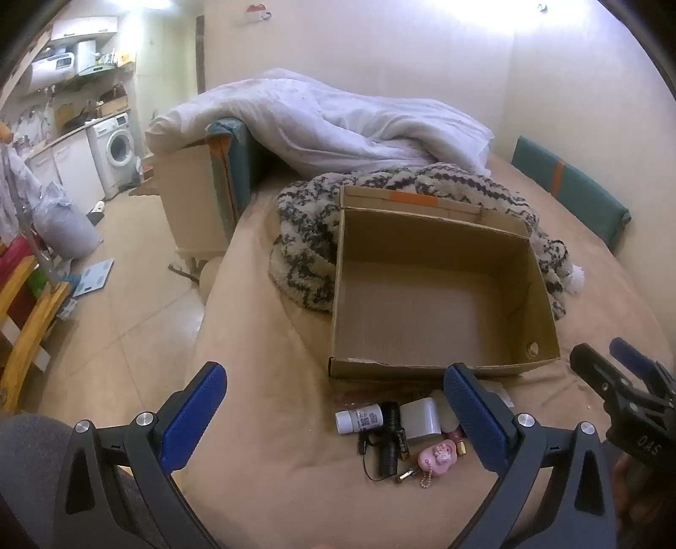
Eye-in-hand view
I need to know which is nearer the camera, the surface at 370,379 or the surface at 319,216.
Answer: the surface at 370,379
I need to know which is nearer the camera, the surface at 220,227 or the surface at 298,136.
Answer: the surface at 298,136
I need to know which is nearer the camera, the surface at 454,326 or the surface at 148,197.
Answer: the surface at 454,326
From this vantage point, how far off is the surface at 276,255?
Answer: roughly 402 millimeters
